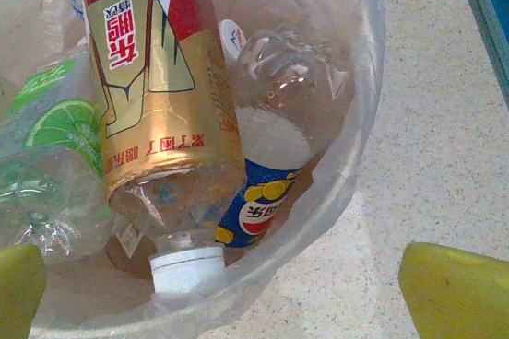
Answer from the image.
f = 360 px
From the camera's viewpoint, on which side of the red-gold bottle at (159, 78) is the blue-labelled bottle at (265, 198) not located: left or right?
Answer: Left.
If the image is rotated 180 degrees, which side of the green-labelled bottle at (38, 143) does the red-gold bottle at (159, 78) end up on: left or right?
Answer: Left.
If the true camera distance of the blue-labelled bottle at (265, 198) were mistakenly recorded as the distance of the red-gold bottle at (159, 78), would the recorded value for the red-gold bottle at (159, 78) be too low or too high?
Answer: Too high.
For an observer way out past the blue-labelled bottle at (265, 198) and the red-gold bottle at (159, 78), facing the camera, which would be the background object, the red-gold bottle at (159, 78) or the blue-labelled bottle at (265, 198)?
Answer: The red-gold bottle.
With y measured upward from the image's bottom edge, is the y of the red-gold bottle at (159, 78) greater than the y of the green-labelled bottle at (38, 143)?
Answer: Yes.
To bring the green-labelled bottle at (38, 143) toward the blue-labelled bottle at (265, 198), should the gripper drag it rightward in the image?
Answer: Yes.
